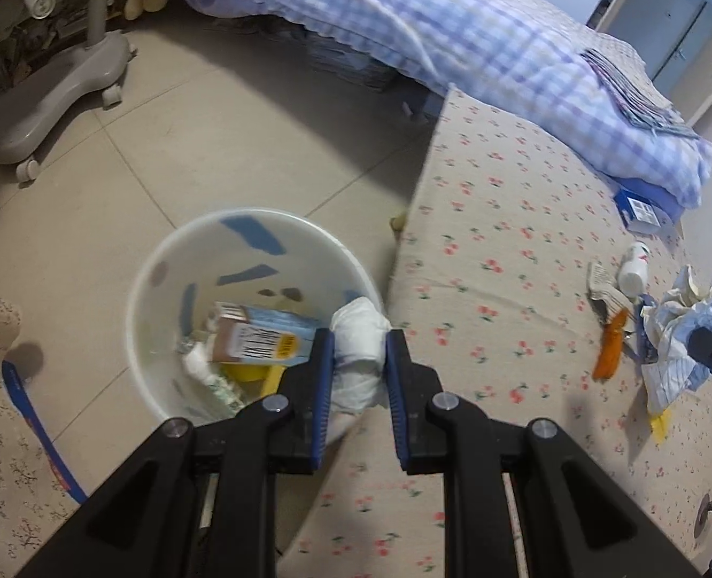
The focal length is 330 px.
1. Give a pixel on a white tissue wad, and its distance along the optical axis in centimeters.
(x=359, y=355), 11 cm
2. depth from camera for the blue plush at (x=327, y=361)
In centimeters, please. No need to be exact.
not in view
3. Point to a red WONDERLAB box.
no red WONDERLAB box in this image
